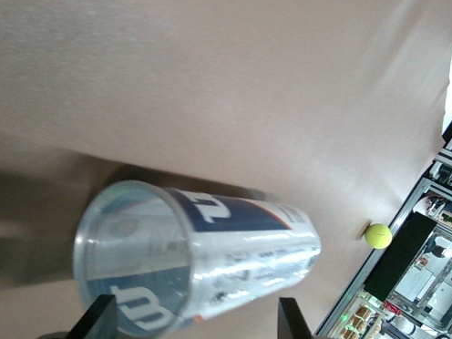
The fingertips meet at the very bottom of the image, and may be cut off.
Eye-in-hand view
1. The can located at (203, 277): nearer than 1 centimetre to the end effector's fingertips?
Nope
